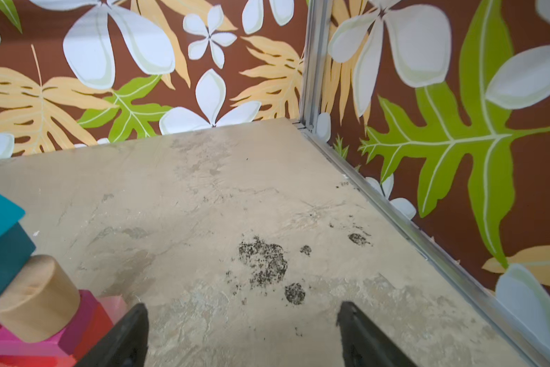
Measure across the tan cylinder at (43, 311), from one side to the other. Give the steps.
Physical size: about 3.3 cm
Edge pixels: (14, 278), (60, 330)
Apparent size = sqrt((60 - 14)^2 + (330 - 278)^2) = 69 px
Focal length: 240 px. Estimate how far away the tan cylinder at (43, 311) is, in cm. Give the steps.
Depth = focal length * physical size / apparent size = 240 * 3.3 / 69 = 11.5 cm
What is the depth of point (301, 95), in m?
0.54
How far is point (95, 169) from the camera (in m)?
0.39
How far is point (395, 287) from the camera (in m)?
0.21
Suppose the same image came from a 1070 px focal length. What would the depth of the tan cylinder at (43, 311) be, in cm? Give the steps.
Depth = focal length * physical size / apparent size = 1070 * 3.3 / 69 = 51.2 cm
